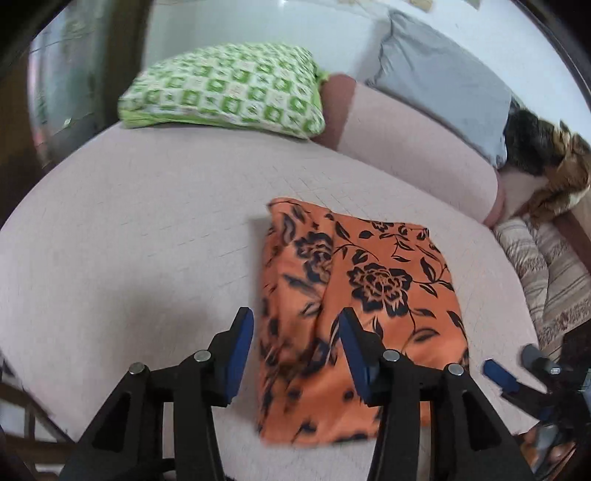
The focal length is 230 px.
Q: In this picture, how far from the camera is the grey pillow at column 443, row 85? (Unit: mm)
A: 527 millimeters
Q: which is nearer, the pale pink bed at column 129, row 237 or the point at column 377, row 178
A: the pale pink bed at column 129, row 237
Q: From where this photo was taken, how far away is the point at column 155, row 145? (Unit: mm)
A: 410 millimeters
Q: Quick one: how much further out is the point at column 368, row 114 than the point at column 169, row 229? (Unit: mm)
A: 279 millimeters
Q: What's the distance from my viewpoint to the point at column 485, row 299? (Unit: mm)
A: 393 millimeters
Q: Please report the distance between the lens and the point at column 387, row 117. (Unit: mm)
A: 565 millimeters
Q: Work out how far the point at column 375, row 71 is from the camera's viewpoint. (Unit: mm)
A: 603 millimeters
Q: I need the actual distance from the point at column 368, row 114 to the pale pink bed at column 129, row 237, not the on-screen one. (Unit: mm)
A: 673 millimeters
